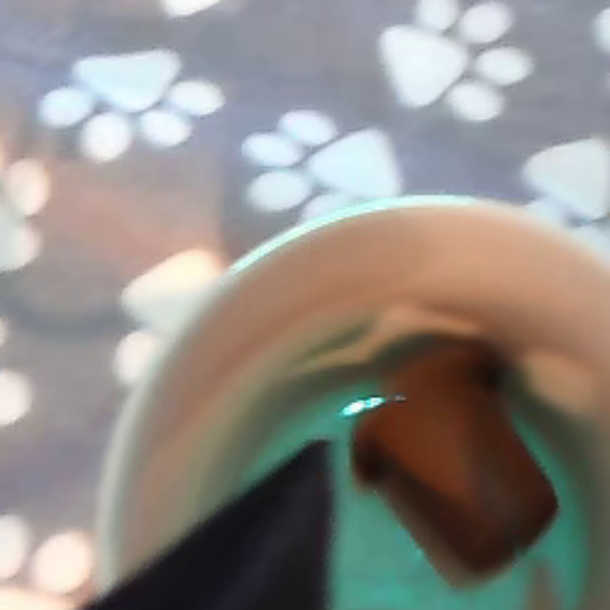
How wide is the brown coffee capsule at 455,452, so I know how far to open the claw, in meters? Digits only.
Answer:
0.040
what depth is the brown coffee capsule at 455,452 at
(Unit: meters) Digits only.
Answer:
0.196
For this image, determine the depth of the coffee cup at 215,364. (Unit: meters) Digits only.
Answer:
0.159
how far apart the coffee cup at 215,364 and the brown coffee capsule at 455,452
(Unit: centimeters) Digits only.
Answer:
5.5
